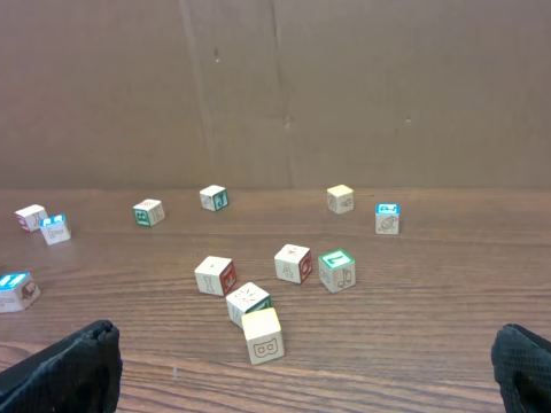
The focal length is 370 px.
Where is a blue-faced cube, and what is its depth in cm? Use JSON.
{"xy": [386, 210], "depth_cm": 48.2}
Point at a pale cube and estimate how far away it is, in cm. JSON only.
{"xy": [262, 326], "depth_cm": 31.3}
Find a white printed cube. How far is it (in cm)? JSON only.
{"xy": [14, 291], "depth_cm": 39.1}
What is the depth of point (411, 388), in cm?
28.3
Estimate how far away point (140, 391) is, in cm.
29.9
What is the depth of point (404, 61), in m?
0.535
